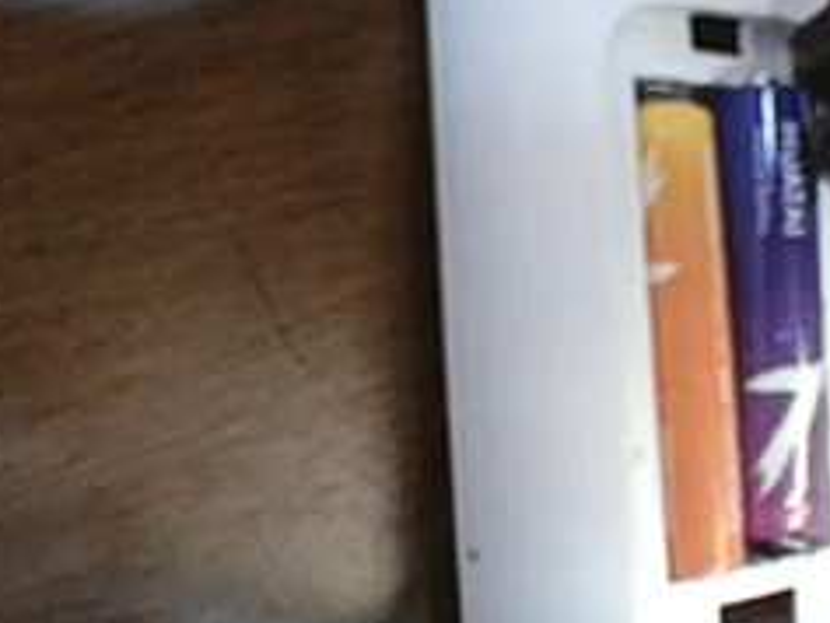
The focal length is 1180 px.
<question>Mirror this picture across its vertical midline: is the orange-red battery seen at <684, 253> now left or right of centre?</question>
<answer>left</answer>
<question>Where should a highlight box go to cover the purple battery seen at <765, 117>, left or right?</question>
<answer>right</answer>
